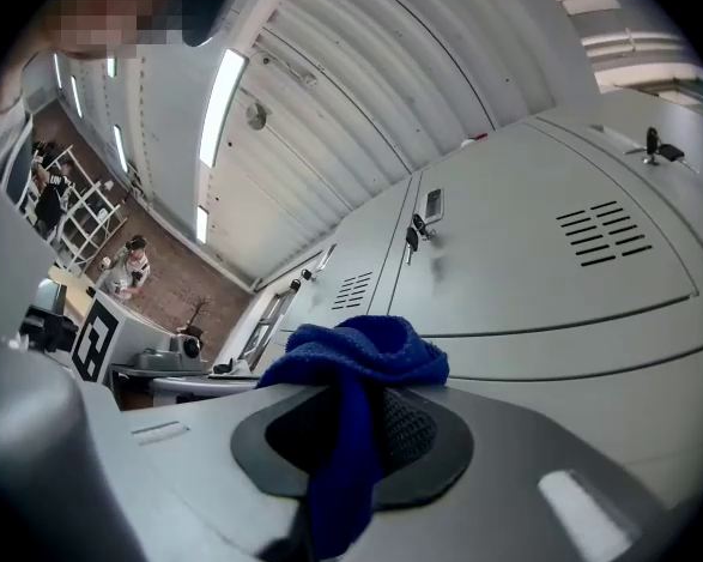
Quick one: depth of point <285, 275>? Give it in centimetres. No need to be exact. 301 cm
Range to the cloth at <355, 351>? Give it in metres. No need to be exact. 0.09 m
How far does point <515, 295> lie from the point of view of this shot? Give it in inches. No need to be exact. 4 in
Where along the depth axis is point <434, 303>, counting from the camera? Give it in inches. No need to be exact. 6 in
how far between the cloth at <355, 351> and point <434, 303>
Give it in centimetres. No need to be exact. 10 cm
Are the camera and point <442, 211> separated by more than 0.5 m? No
